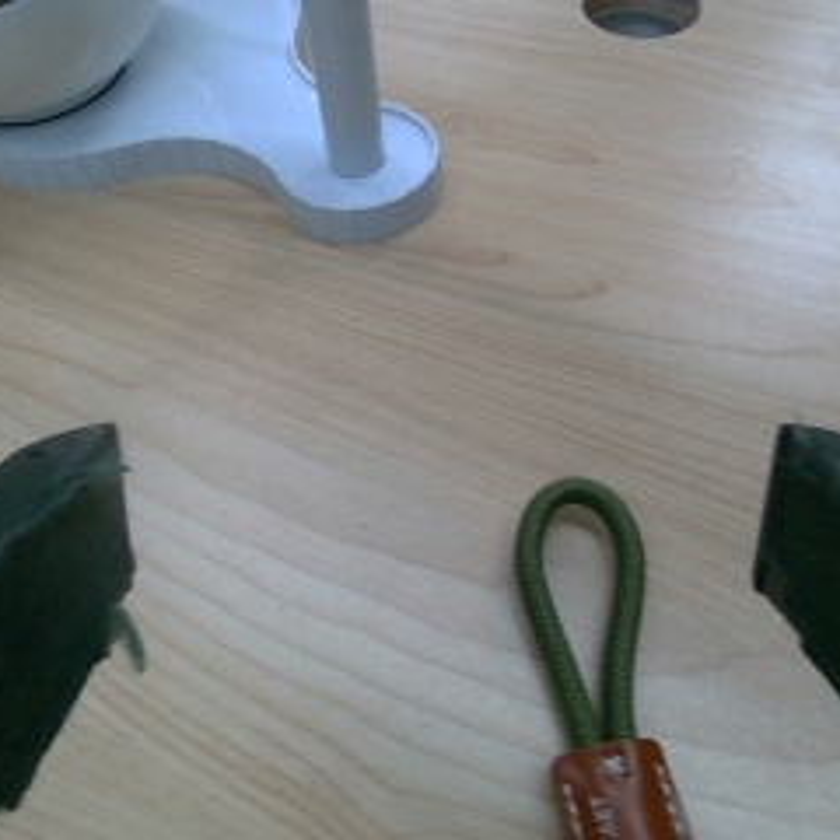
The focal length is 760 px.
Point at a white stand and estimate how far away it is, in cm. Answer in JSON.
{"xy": [215, 110], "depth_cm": 28.9}
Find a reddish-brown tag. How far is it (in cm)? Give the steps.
Pixel: (610, 778)
Endpoints: (554, 789), (673, 789)
Size in pixels = 673 − 554 = 119 px
Physical size ≈ 2.4 cm
Distance from the camera = focal length × physical size / size in pixels = 760 × 2.4 / 119 = 15.3 cm
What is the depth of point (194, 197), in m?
0.284
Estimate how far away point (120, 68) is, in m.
0.309
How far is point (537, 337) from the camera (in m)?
0.236
